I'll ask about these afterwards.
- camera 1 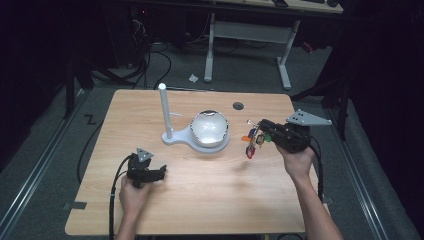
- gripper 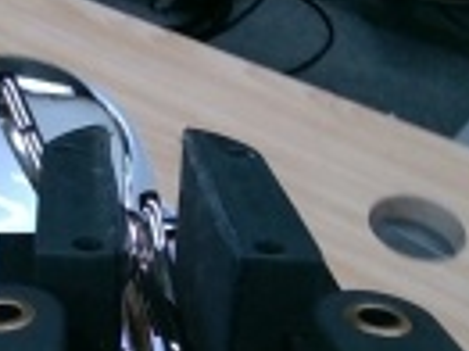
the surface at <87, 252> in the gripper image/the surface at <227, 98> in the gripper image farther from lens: the surface at <227, 98> in the gripper image
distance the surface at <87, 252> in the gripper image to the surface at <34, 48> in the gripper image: 47.9 centimeters
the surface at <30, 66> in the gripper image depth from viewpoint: 30.8 centimeters
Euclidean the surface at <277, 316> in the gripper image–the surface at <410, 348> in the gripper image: 1.4 centimeters
